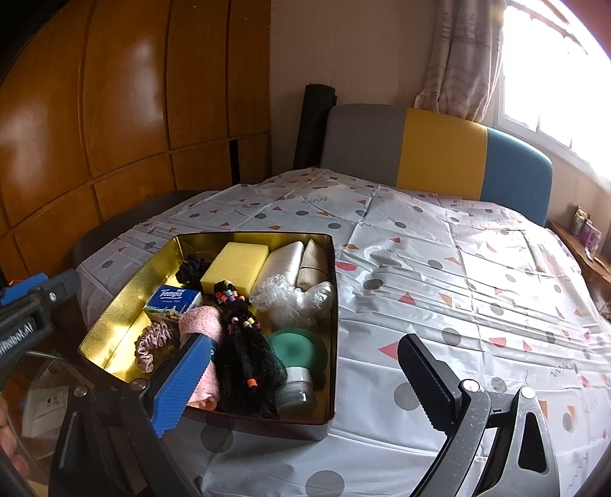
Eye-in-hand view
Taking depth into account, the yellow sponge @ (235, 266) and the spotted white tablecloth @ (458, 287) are thirty-six centimetres apart.
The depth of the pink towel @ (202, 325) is twenty-two centimetres.
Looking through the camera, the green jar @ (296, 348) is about twenty-one centimetres away.
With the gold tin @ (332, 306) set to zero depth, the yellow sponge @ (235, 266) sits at seven centimetres.
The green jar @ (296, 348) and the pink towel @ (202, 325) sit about ten centimetres from each other.
